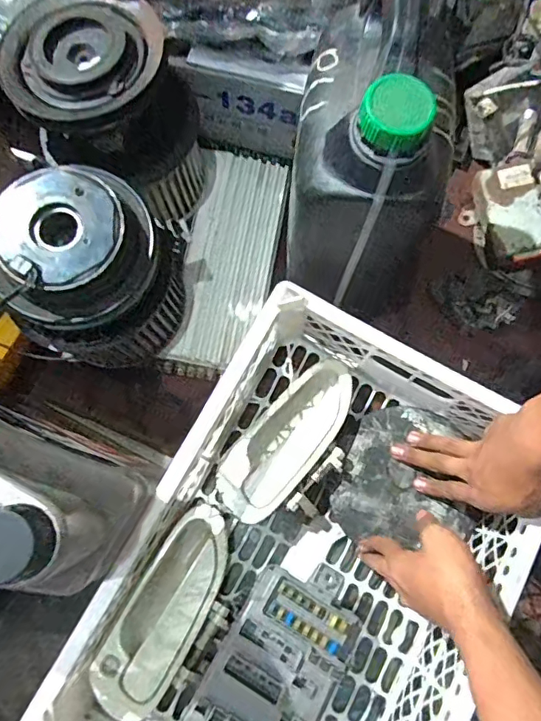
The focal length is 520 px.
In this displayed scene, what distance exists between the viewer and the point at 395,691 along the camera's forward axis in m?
0.522

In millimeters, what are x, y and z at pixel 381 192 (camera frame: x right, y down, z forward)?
(77, -118, 360)

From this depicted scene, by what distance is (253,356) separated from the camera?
50.8 centimetres

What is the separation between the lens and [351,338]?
50.9 centimetres

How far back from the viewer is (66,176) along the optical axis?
409mm

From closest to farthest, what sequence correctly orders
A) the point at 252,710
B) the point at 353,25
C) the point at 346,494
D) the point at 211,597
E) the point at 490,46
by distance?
the point at 353,25
the point at 252,710
the point at 211,597
the point at 346,494
the point at 490,46

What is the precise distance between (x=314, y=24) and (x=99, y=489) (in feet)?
1.474

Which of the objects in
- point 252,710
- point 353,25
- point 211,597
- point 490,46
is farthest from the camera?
point 490,46

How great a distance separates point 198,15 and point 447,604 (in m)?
0.559

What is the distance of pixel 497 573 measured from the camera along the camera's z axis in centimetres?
45.9

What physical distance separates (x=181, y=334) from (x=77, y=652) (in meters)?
0.309

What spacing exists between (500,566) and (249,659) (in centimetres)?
24.5

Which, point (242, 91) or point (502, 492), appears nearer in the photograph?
point (502, 492)

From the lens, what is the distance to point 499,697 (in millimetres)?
315

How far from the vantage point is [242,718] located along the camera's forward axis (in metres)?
0.456

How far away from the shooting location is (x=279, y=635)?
0.489 meters

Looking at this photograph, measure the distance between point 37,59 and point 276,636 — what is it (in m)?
0.548

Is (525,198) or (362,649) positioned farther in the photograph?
(525,198)

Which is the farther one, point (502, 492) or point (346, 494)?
point (346, 494)

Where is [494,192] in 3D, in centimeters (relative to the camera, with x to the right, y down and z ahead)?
(26.4, -19.9, 60.6)

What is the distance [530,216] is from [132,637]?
2.023 feet

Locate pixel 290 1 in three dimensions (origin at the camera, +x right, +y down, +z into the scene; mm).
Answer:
(19, -337, 486)

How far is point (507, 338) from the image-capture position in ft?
2.050
